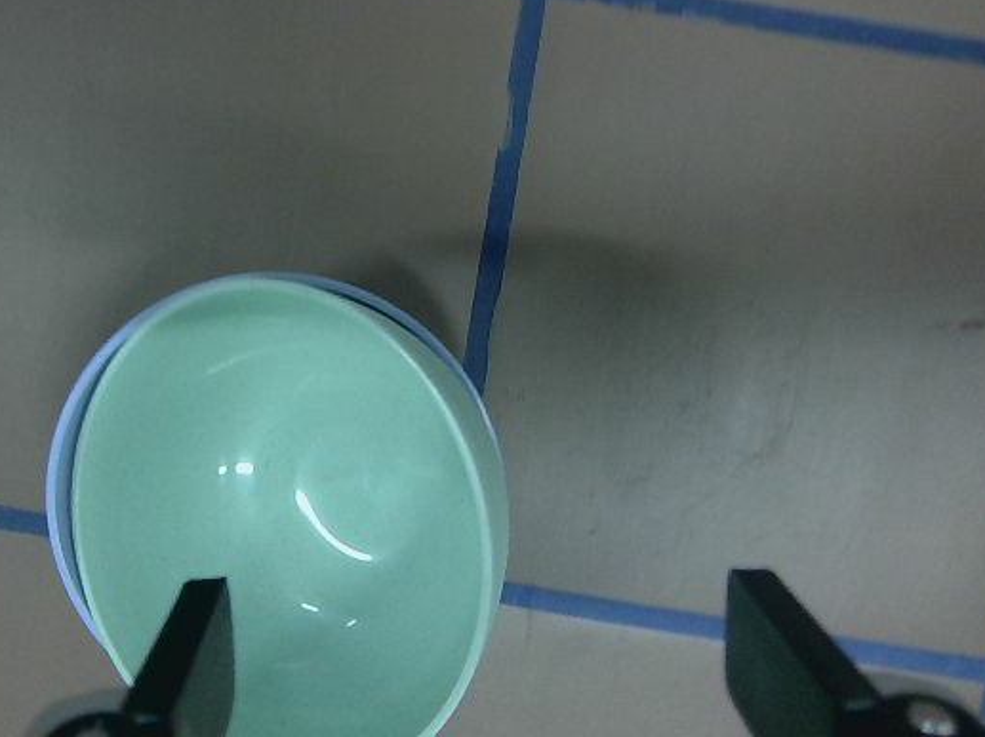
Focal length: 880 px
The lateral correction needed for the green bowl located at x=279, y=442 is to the left.
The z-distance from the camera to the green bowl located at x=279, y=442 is thirty-four centimetres.
